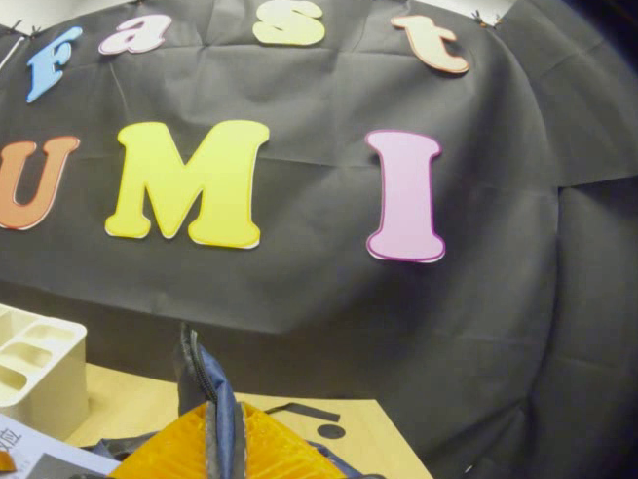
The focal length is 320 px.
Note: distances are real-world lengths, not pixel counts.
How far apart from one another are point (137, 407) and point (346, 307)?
46.9cm

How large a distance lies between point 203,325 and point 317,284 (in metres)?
0.246

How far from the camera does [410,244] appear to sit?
595 millimetres

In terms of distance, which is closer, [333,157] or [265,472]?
[265,472]

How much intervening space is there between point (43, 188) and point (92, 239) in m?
0.247

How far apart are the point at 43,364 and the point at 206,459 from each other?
1.457ft

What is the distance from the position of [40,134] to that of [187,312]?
0.740 metres

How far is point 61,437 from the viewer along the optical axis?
0.883 feet

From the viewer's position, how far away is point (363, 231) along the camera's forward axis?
611 mm

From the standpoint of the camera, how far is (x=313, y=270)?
610 millimetres

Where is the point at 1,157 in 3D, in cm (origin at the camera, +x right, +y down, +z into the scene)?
(-91.7, -36.0, 59.0)

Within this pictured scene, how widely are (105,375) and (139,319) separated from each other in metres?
0.195

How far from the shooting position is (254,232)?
623 millimetres

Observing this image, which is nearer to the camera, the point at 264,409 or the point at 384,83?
the point at 264,409

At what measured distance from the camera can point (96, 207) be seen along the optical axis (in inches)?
23.96

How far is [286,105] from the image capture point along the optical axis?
2.190 feet

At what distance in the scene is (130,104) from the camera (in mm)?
649

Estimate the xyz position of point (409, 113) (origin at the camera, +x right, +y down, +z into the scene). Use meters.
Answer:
(0.225, -0.323, 0.664)

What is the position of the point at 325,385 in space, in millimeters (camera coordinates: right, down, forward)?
(33, 358, 645)

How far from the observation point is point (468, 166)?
2.094 ft
